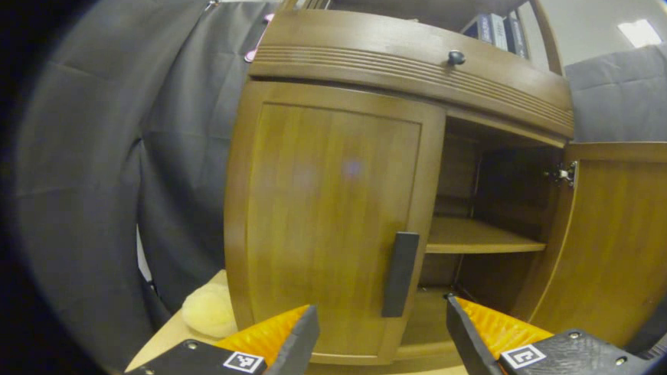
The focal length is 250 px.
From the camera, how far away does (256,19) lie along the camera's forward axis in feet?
2.868

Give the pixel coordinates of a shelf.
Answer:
(473,236)

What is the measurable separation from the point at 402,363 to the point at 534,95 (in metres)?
0.743

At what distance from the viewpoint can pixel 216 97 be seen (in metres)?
0.838

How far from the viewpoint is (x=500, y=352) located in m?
0.064

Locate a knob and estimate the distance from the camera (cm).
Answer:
(456, 57), 29.1 cm

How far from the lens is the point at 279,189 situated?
33.5 centimetres

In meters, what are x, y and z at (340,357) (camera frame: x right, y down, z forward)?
(-0.006, 0.372, 0.366)

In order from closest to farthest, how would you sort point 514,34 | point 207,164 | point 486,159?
point 514,34 → point 486,159 → point 207,164

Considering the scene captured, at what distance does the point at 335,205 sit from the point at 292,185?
6.7 cm

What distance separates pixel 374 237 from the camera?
33.8 cm

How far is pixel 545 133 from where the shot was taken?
31.6 centimetres

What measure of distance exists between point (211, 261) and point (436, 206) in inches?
34.49

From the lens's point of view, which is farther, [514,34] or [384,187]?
[514,34]

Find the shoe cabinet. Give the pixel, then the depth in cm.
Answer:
[408, 66], 31.5 cm

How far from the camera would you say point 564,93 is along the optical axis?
0.959ft

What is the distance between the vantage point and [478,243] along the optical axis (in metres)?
0.366

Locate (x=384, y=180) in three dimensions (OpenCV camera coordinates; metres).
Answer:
(0.070, -0.010, 0.331)

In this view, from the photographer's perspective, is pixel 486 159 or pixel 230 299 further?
pixel 486 159

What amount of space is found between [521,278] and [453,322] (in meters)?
0.478
